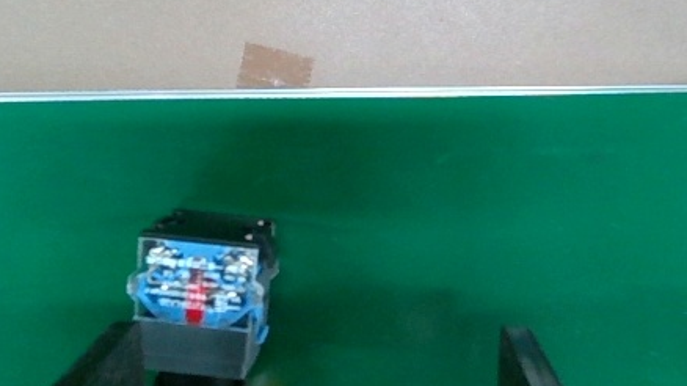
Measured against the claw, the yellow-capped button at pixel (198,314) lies left.
